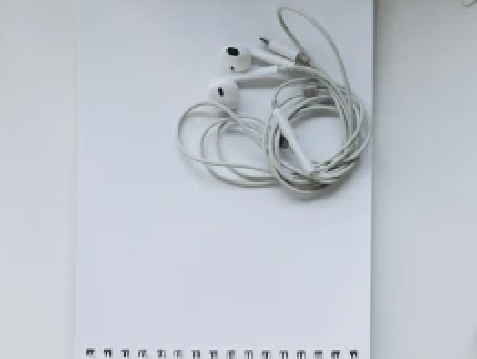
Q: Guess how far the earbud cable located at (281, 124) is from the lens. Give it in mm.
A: 582 mm
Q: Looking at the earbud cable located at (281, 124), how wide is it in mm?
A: 89 mm
